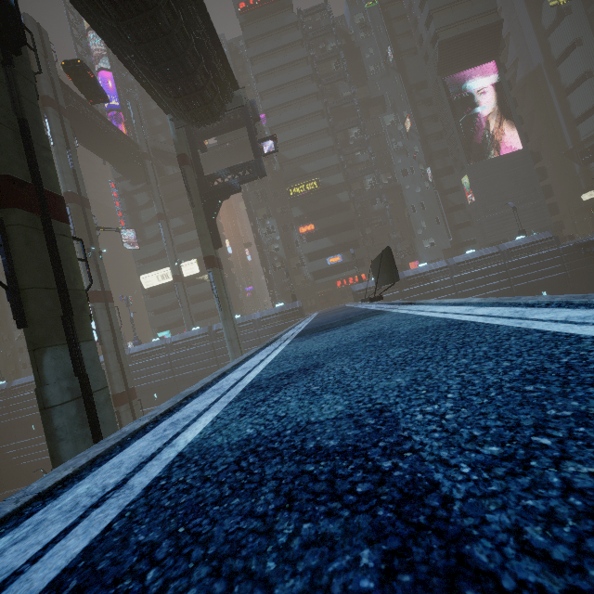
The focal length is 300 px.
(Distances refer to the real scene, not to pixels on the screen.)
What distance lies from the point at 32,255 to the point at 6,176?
251 centimetres

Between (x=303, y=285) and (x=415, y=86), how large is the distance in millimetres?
38281

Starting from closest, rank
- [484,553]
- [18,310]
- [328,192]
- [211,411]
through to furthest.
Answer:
[484,553] < [211,411] < [18,310] < [328,192]

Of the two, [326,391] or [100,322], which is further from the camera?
[100,322]

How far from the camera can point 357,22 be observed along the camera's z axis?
49.1 m

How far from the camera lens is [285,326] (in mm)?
36500

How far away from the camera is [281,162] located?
47.1 m

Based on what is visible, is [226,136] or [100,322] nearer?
[100,322]

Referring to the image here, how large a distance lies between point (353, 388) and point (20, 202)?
1204 centimetres

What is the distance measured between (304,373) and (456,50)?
60.4 m

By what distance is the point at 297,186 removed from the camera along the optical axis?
46281mm

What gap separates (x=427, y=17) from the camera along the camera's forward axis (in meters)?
44.6

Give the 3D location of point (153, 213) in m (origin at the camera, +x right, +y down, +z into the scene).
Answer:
(-24.62, -14.42, 51.00)

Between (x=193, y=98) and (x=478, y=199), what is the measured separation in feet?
141

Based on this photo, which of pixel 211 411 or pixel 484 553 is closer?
pixel 484 553

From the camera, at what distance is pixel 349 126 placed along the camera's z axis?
46938 mm

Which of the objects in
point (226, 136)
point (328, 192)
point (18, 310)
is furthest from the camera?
point (328, 192)

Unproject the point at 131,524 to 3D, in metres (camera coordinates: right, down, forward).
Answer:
(-0.69, 0.94, 1.23)

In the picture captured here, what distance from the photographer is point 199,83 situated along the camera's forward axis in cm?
1841

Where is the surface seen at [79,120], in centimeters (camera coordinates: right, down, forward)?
(-2551, -2072, 3481)

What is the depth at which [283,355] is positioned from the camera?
524cm

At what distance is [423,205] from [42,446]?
6473 centimetres

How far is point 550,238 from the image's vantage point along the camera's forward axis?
34219 millimetres
